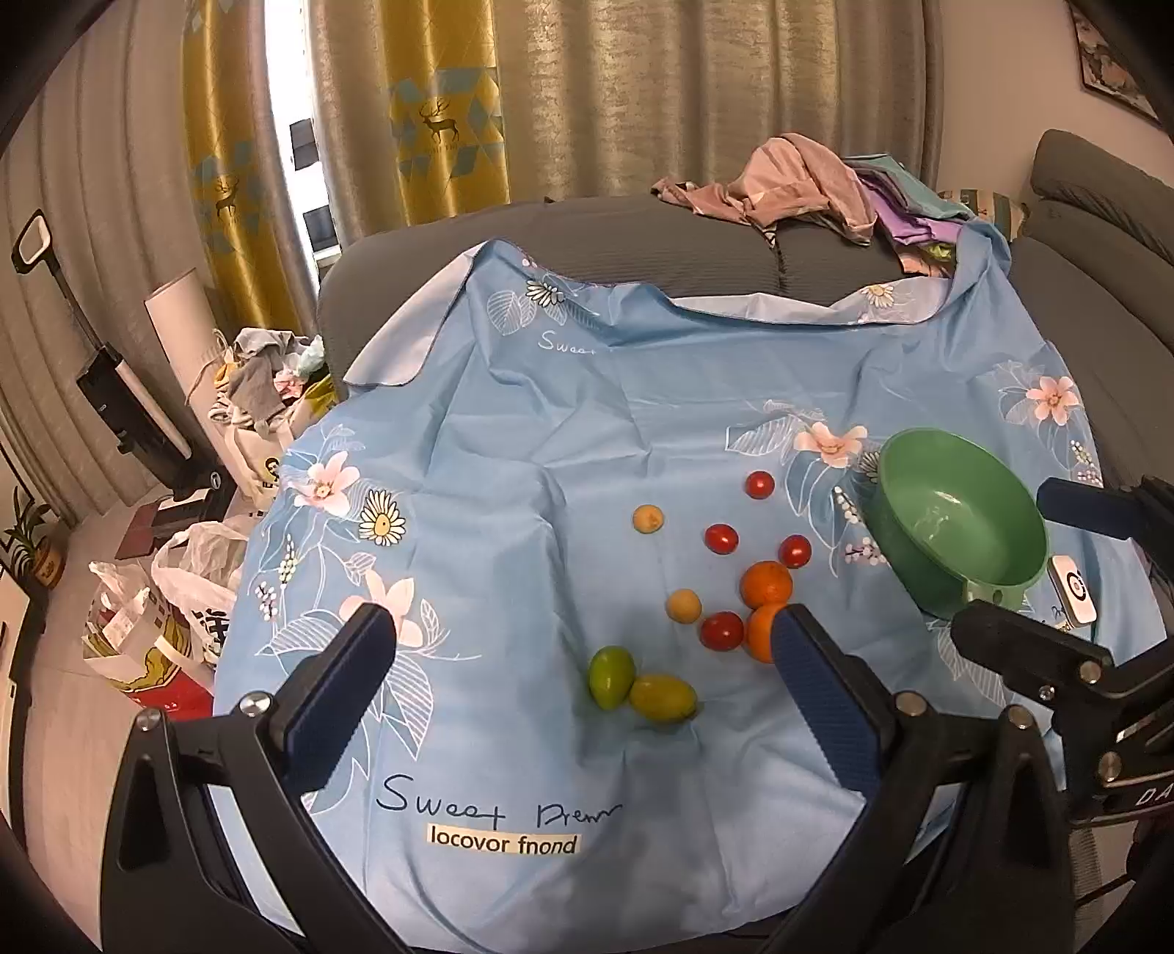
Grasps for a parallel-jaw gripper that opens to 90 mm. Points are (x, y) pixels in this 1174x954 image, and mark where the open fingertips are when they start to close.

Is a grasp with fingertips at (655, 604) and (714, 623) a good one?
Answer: No

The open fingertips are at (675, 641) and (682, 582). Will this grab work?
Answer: Yes

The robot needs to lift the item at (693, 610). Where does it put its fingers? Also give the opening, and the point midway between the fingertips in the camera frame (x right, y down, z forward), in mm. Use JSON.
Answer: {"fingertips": [[641, 616], [722, 605]], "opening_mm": 66, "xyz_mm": [74, 103, 338]}

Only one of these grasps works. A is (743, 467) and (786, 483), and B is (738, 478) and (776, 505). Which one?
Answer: B

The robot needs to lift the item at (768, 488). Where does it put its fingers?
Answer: [[735, 482], [780, 498]]

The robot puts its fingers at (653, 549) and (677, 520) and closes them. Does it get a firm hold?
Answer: No

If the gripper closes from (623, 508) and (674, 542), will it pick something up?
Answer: Yes

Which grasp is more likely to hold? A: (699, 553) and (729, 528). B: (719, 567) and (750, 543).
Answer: A

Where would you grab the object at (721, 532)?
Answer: [[714, 574], [727, 518]]

